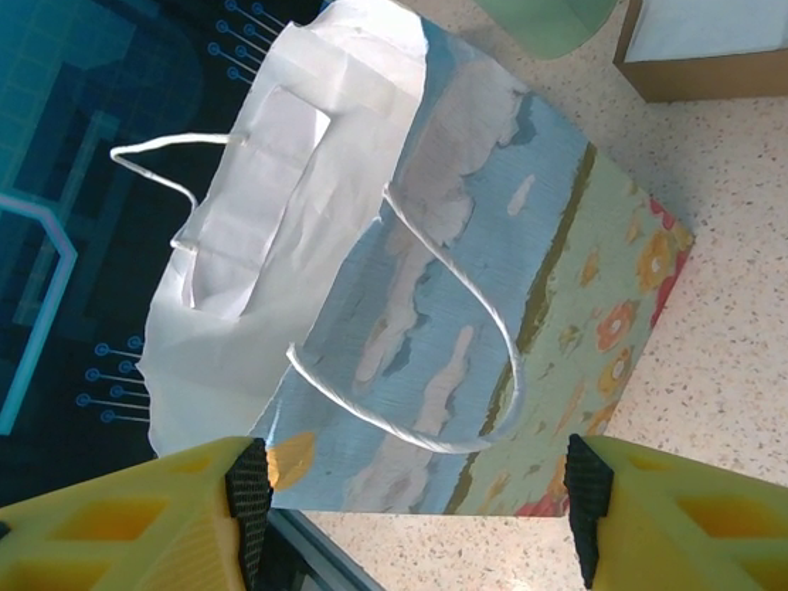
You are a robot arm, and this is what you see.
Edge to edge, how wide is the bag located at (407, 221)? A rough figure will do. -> Around 11 inches
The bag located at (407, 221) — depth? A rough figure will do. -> Around 8 inches
